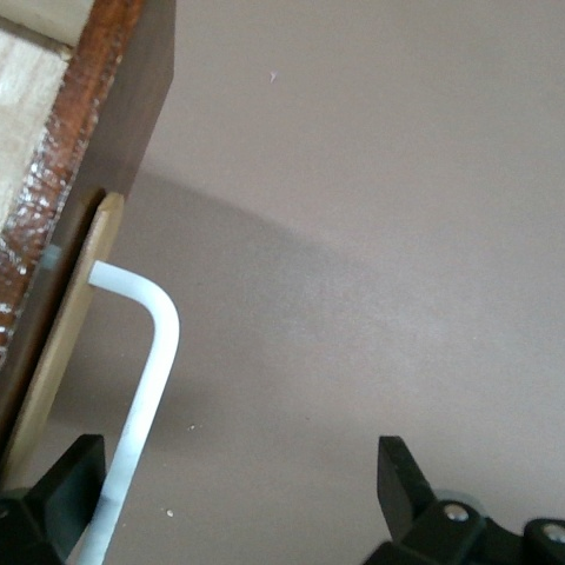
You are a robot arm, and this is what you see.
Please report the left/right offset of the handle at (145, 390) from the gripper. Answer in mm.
About 27 mm to the left.

